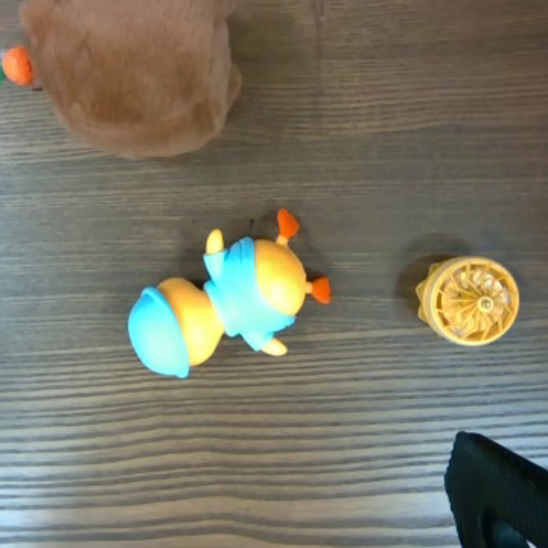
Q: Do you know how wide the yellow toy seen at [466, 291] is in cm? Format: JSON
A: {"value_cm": 5.2}
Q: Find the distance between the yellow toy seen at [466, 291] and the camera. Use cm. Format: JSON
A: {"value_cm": 27.6}
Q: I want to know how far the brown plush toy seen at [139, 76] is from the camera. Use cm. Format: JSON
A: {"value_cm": 21.5}
